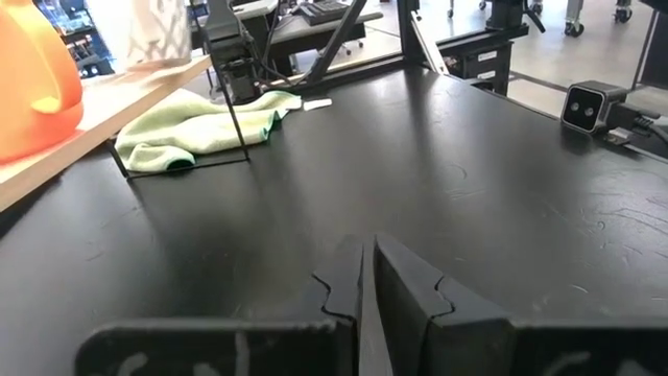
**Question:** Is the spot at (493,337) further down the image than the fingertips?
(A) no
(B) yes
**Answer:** B

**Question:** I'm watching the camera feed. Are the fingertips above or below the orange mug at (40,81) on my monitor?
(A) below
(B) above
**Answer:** A

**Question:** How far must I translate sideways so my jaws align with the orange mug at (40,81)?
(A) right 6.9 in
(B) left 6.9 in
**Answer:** B

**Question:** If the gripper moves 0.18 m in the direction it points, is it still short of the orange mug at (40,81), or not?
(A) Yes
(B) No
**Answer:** B

